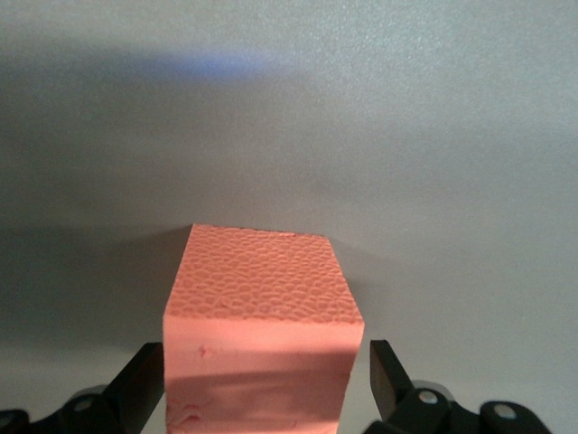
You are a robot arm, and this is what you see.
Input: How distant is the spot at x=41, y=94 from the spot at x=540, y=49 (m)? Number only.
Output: 0.19
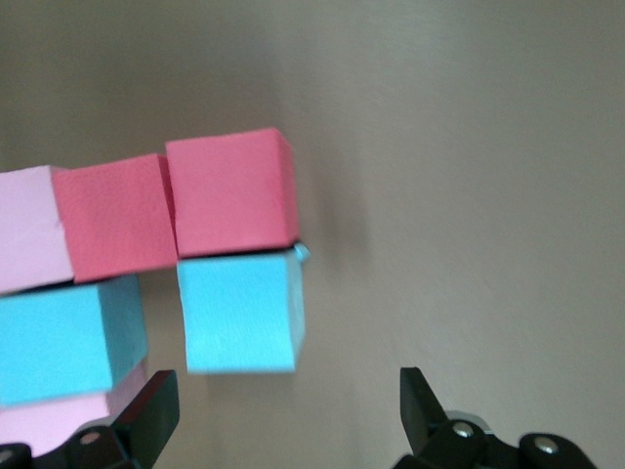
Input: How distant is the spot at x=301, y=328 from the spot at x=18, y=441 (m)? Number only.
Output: 0.17
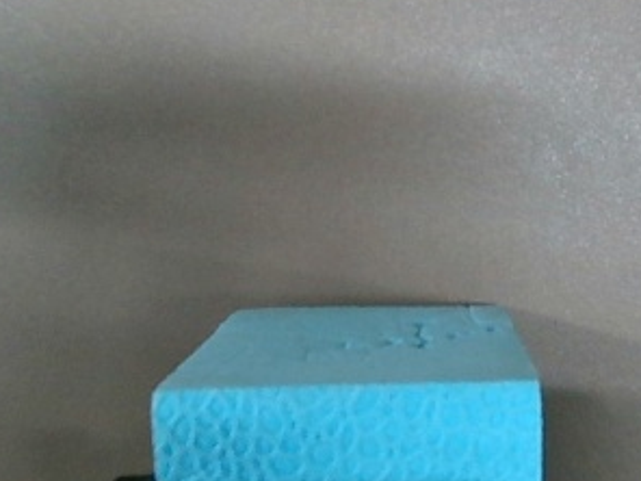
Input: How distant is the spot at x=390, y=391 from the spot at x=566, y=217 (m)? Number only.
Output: 0.07
